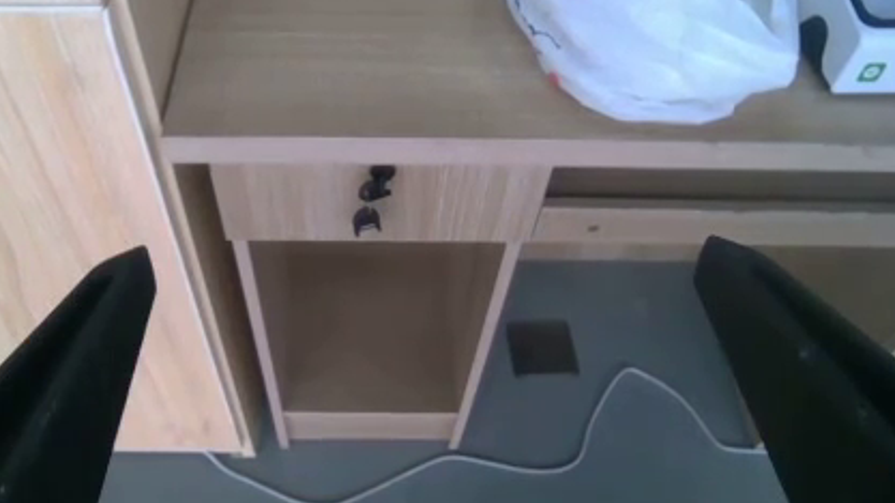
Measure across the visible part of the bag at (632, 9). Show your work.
Real size ≈ 24.5 cm
Edge pixels: (509, 9), (795, 9)
Size in the image = 795 − 509 = 286 px
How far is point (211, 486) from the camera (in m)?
1.095
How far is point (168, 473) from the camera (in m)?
1.103
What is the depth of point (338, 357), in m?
1.079
